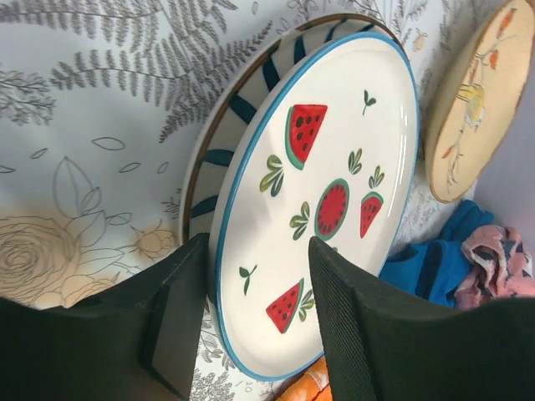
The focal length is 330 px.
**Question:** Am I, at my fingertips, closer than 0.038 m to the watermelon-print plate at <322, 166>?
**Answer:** no

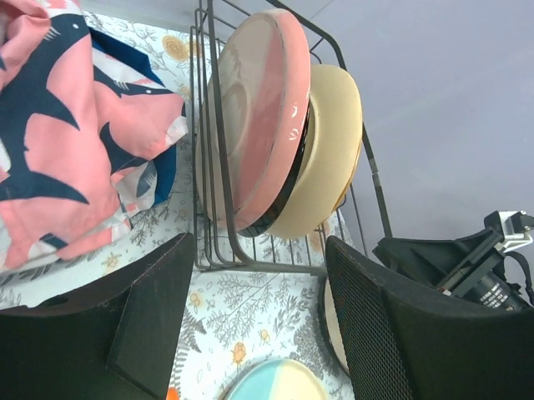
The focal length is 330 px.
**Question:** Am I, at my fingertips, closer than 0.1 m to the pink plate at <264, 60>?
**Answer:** no

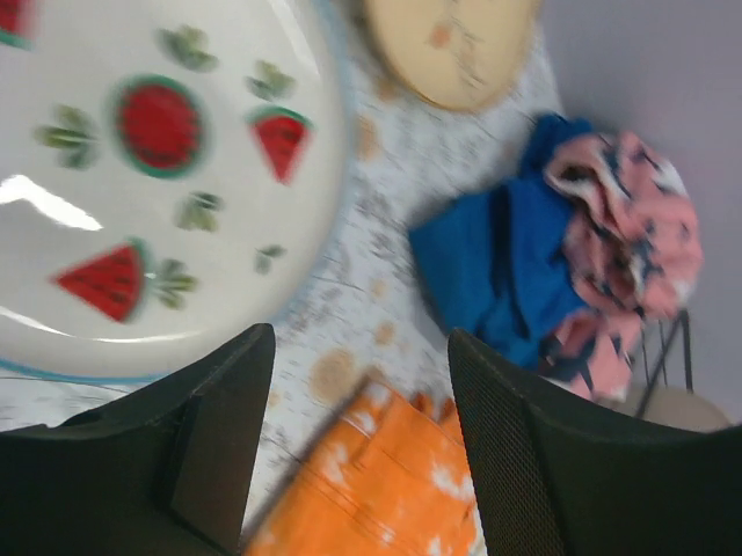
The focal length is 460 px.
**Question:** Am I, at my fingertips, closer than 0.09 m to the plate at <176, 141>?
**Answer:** no

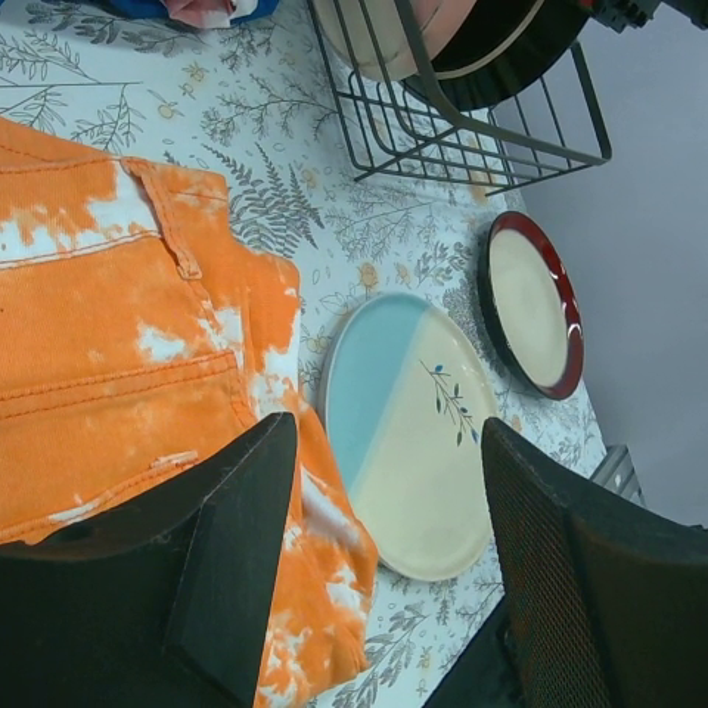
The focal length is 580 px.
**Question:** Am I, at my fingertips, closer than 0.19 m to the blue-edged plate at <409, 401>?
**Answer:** no

